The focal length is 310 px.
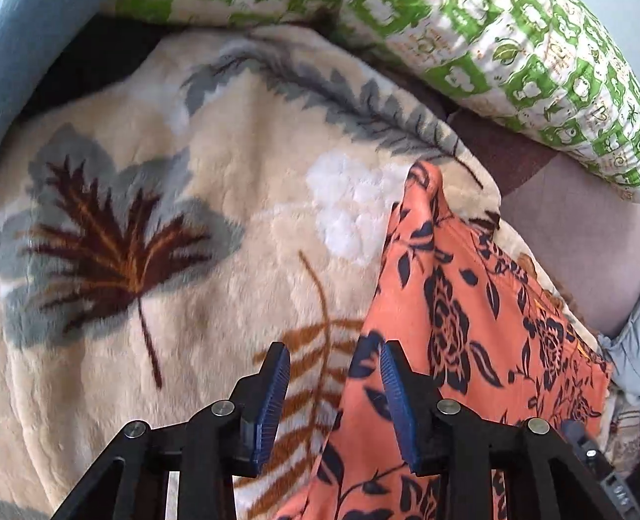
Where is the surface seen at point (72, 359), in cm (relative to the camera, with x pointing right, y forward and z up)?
(-11.6, 10.4, -4.5)

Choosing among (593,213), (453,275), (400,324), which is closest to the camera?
(400,324)

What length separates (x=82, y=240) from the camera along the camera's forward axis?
12.1cm

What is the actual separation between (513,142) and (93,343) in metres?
0.402

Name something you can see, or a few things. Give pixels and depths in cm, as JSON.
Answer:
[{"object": "cream leaf-patterned blanket", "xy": [131, 180], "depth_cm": 13.9}, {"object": "green-and-white pillow", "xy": [479, 29], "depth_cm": 13.9}]

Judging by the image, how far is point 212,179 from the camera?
0.155 m

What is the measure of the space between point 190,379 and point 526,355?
0.231 metres

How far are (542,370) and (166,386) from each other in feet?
0.884

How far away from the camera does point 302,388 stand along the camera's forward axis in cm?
14.5

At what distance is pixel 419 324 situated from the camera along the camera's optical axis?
13.8 cm

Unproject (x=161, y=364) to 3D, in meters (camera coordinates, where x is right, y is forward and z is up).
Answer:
(-0.071, 0.118, -0.045)

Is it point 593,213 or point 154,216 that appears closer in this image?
point 154,216

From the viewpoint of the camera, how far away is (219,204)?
0.154 meters

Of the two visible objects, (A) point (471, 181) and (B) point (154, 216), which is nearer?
(B) point (154, 216)

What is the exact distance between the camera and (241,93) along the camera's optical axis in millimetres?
167

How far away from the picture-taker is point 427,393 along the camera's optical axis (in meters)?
0.082

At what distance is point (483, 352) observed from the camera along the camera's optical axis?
177 mm
